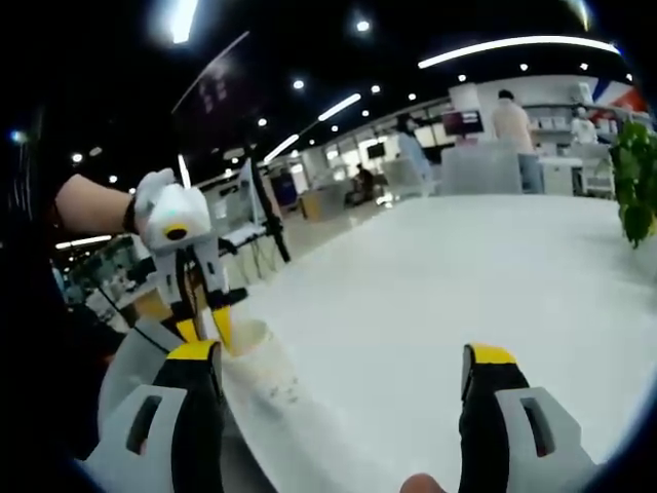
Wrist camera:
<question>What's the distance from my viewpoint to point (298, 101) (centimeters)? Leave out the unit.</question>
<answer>366.1</answer>
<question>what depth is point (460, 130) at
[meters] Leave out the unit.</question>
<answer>2.270</answer>
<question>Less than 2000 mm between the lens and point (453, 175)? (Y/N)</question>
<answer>Y</answer>
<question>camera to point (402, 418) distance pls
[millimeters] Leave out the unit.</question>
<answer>177</answer>
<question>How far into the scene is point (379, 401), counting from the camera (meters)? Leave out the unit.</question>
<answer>0.209</answer>
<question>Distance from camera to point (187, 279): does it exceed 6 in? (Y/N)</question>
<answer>Y</answer>
